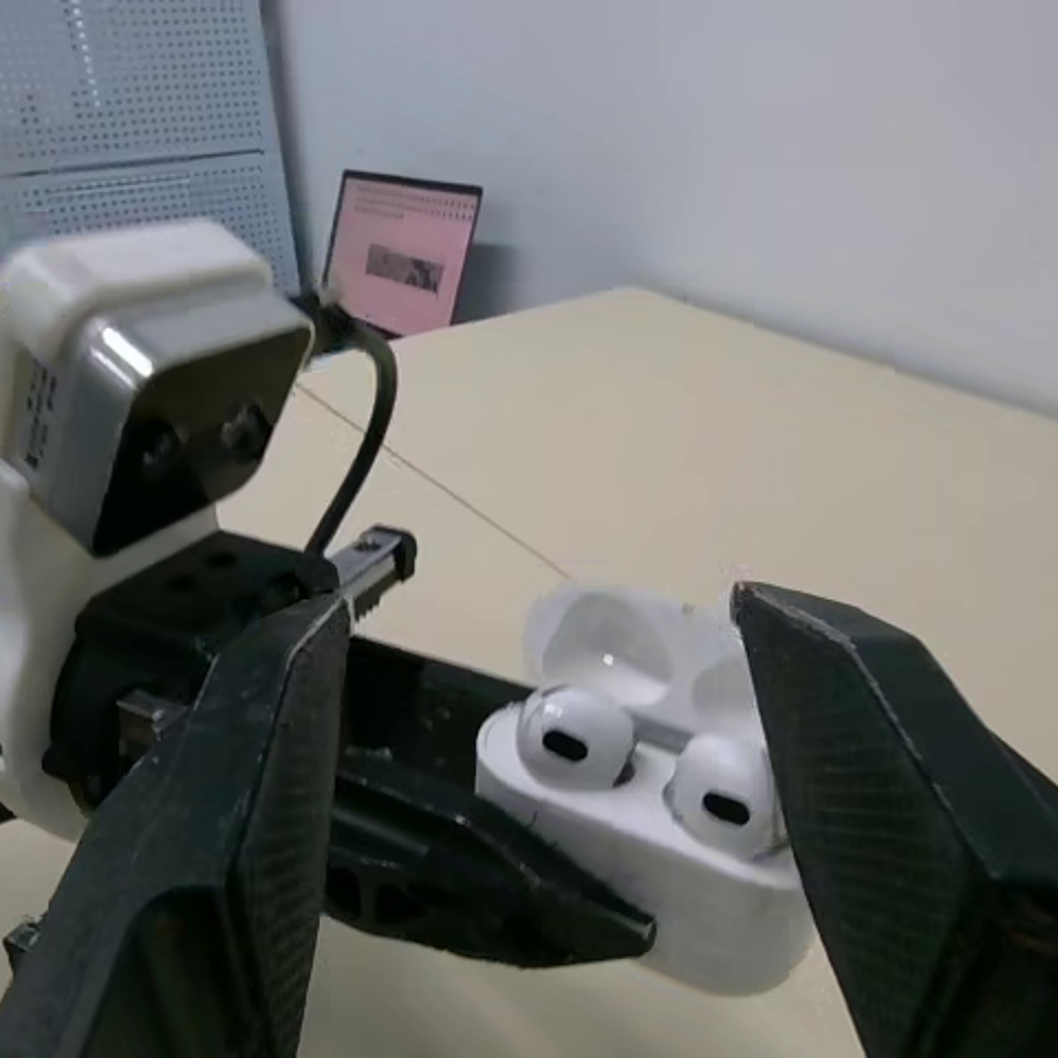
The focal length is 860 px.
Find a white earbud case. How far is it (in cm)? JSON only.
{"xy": [715, 893], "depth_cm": 10.8}
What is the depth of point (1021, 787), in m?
0.06
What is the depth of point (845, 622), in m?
0.08
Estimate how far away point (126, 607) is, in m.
0.15
